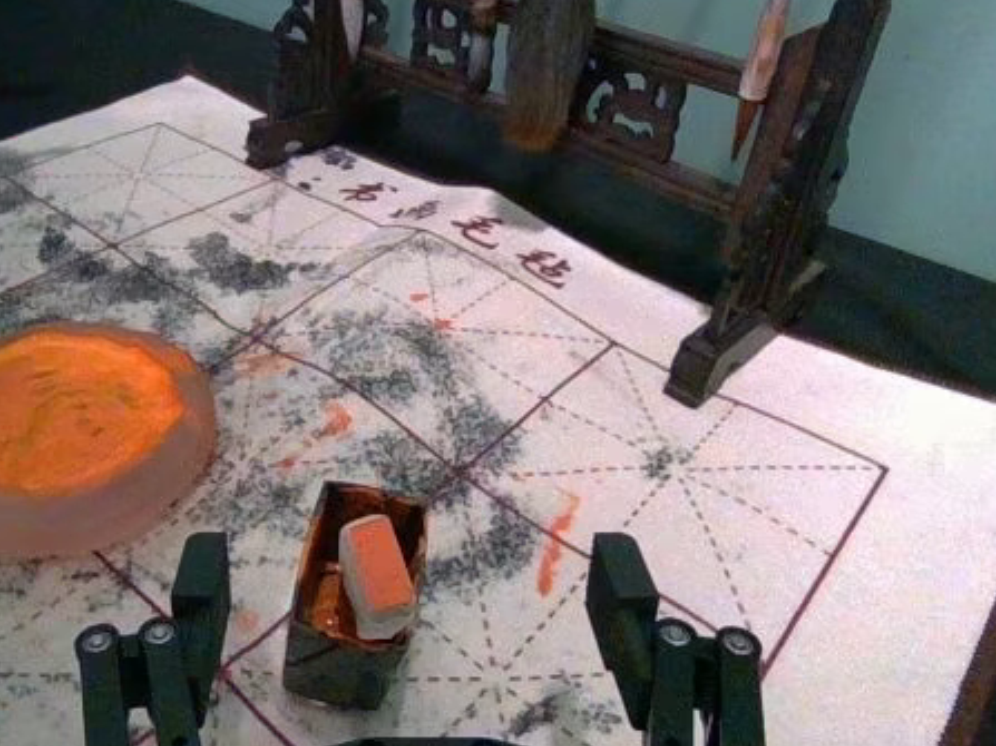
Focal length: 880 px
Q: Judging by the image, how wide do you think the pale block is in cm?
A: 1.4 cm
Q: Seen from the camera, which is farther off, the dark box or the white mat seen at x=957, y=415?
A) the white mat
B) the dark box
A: A
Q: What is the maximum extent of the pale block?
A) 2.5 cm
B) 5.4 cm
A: A
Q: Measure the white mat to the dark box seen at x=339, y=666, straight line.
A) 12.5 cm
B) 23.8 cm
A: B
